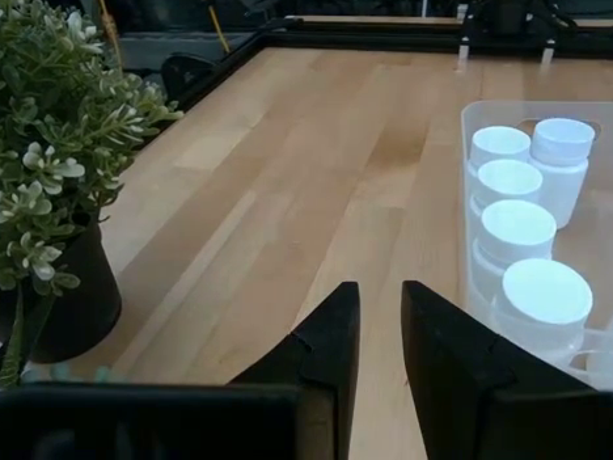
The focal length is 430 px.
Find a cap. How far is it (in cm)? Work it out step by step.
Location: (563, 136)
Edges: (534, 137), (591, 146)
Size in the image = √((591 − 534)² + (146 − 137)²) = 58 px
True size ≈ 3.5 cm
Distance = focal length × true size / size in the image = 430 × 3.5 / 58 = 25.9 cm
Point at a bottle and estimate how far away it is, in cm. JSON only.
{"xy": [542, 303], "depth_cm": 17.7}
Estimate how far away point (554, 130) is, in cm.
27.7
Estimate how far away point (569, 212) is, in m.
0.299
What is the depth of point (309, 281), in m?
0.293
